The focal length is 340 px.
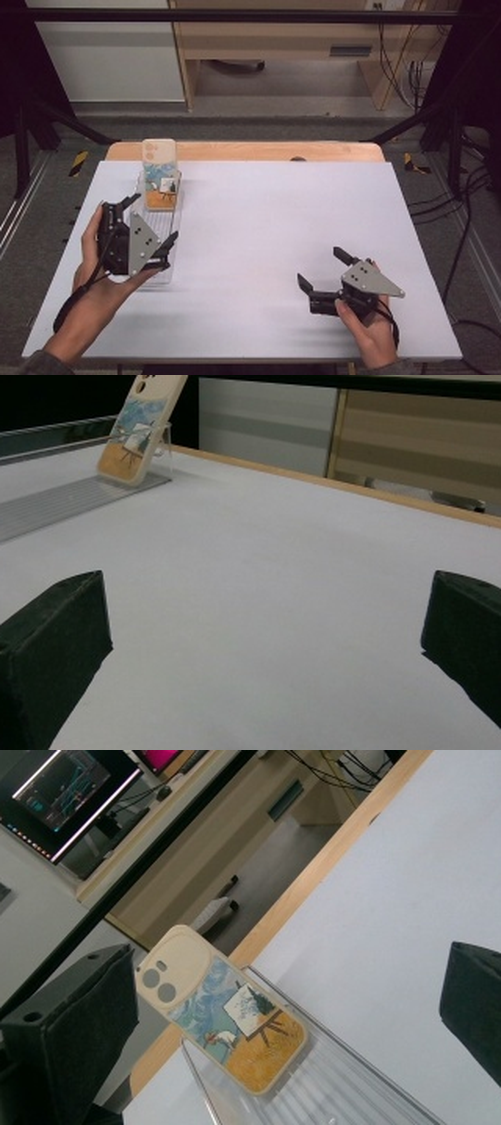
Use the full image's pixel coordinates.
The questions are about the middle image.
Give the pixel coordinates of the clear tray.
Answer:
(21, 492)

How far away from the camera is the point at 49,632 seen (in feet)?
0.205

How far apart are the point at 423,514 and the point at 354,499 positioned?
7.8cm

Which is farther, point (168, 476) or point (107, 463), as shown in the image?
point (168, 476)

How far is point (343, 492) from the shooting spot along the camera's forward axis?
0.437m

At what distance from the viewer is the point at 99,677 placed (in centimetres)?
18.3

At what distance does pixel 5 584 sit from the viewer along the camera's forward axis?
0.816 feet

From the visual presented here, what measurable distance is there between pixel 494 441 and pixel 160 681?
1421 mm

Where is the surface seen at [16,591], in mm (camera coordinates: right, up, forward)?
(-174, -22, 243)

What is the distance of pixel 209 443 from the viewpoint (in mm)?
1800

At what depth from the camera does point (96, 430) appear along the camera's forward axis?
16.67 inches

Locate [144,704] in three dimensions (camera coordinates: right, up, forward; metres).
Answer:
(-0.054, -0.073, 0.172)

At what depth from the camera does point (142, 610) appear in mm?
233

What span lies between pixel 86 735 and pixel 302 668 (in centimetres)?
11.6

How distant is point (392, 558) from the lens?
0.305 metres

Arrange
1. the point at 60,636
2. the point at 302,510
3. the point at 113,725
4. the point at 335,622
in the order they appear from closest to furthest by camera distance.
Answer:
the point at 60,636, the point at 113,725, the point at 335,622, the point at 302,510

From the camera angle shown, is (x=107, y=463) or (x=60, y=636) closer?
(x=60, y=636)

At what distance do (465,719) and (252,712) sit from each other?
4.19 inches
